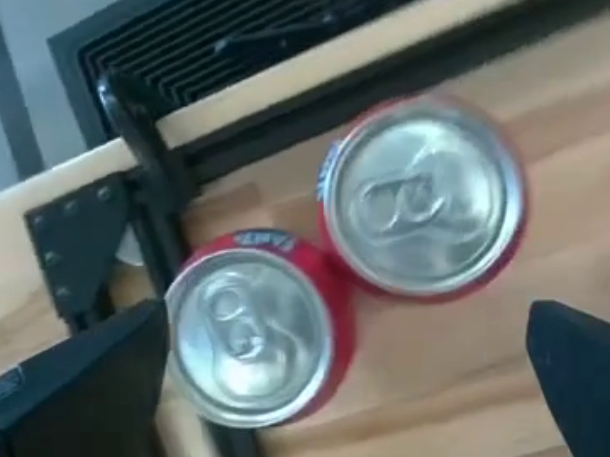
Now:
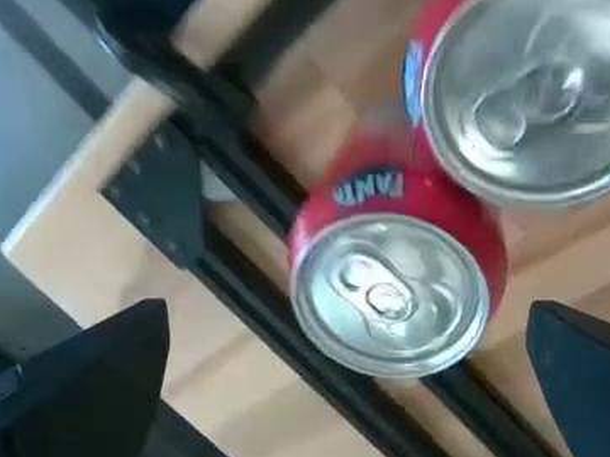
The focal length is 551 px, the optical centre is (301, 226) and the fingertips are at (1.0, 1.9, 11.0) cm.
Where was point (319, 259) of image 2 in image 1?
[202, 280]
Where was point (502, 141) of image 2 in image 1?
[378, 225]
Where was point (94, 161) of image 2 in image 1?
[34, 192]
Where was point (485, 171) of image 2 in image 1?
[359, 248]
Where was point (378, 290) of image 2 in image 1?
[238, 329]
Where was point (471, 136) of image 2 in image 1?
[356, 211]
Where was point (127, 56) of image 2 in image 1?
[118, 112]
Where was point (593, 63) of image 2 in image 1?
[454, 191]
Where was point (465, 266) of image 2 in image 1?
[318, 329]
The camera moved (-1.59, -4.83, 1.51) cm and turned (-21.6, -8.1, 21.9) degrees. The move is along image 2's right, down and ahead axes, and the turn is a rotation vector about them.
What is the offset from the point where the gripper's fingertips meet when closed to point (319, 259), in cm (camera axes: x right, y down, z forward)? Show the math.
In image 1: (202, 280)
Lens distortion: small
Without the rotation = (202, 280) rotated by (21.6, 8.1, -21.9) degrees = (266, 93)
Parallax in y = 93 - 259 = -166 px
Pixels from centre = 93 - 226 = -133 px
Depth = (focal length × move down - pixels from centre × move ahead) / parallax = (551 × (-4.83) - (-133) × 1.51) / (-166) = (-2661.33 - (-200.83)) / (-166) = -2460.5 / (-166) = 14.8 cm
Right of the camera = (x - centre x) × depth / focal length = (319 - 301) × 14.8 / 551 = 0.5 cm
Down from the camera = (y - centre y) × depth / focal length = (259 - 226) × 14.8 / 551 = 0.9 cm
Offset = (right, down, depth) - fingertips = (0.5, 0.9, 14.8) - (1.0, 1.9, 11.0) = (-0.5, -1.0, 3.8) cm
Between the fingers? no
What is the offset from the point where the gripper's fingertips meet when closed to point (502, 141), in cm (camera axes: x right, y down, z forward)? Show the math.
In image 1: (378, 225)
Lens distortion: small
Without the rotation = (378, 225) rotated by (21.6, 8.1, -21.9) degrees = (419, -41)
Parallax in y = -41 - 141 = -182 px
Pixels from centre = -41 - 226 = -267 px
Depth = (focal length × move down - pixels from centre × move ahead) / parallax = (551 × (-4.83) - (-267) × 1.51) / (-182) = (-2661.33 - (-403.17)) / (-182) = -2258.16 / (-182) = 12.4 cm
Right of the camera = (x - centre x) × depth / focal length = (502 - 301) × 12.4 / 551 = 4.5 cm
Down from the camera = (y - centre y) × depth / focal length = (141 - 226) × 12.4 / 551 = -1.9 cm
Offset = (right, down, depth) - fingertips = (4.5, -1.9, 12.4) - (1.0, 1.9, 11.0) = (3.5, -3.8, 1.4) cm
Between the fingers? no
